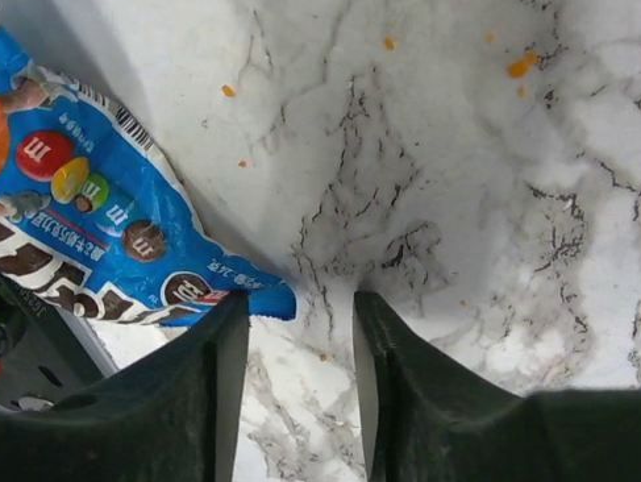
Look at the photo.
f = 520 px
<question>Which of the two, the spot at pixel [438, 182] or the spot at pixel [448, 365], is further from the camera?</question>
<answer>The spot at pixel [438, 182].</answer>
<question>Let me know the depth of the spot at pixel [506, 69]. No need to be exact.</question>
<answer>9 cm.</answer>
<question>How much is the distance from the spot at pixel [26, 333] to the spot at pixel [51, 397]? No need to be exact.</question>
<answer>5 cm.</answer>
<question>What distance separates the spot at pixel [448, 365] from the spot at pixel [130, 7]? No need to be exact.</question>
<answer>9 cm.</answer>
